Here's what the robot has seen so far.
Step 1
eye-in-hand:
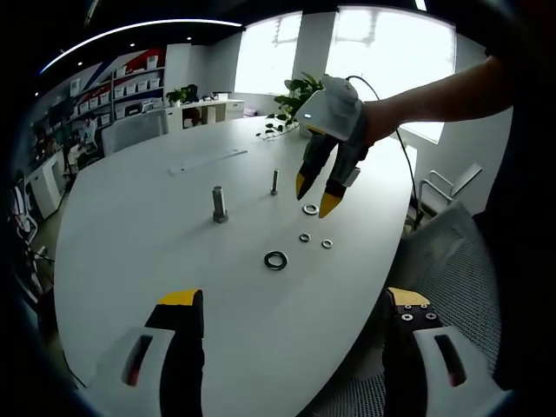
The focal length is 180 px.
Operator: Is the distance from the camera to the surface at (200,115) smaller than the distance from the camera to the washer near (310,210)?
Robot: no
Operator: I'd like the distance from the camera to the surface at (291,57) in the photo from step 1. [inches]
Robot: It's about 97.7 inches away.
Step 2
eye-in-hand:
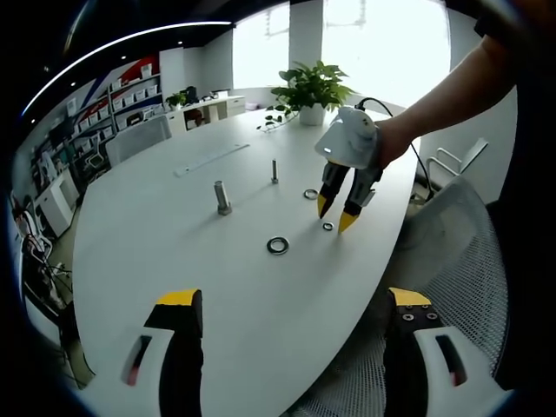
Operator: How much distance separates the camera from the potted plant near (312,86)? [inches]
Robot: Roughly 28.7 inches from the viewpoint.
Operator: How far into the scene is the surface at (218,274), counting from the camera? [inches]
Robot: 9.9 inches, roughly.
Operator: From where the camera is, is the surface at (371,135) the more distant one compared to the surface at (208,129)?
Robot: no
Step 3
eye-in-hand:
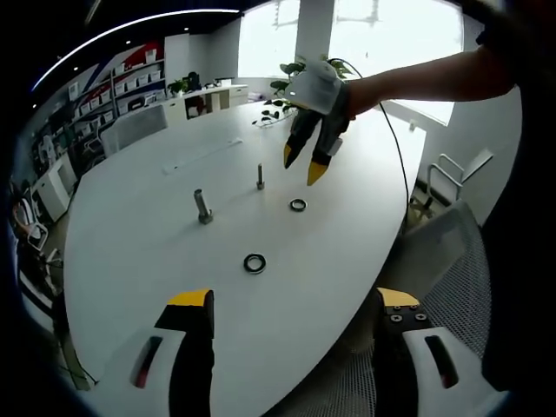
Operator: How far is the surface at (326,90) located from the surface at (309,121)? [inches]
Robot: That's roughly 3.4 inches.
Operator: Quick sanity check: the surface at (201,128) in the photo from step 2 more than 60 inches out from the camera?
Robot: no
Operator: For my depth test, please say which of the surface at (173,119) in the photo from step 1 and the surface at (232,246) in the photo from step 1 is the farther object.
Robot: The surface at (173,119) in the photo from step 1 sits farther back.
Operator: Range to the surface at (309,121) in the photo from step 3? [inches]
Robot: That's 11.2 inches.
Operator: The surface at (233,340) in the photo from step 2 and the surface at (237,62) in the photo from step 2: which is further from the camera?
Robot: The surface at (237,62) in the photo from step 2 is more distant.
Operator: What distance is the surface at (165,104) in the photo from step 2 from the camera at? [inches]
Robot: It's roughly 124.2 inches from the lens.
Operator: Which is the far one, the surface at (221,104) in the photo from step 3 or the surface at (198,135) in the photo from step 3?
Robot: It's the surface at (221,104) in the photo from step 3.
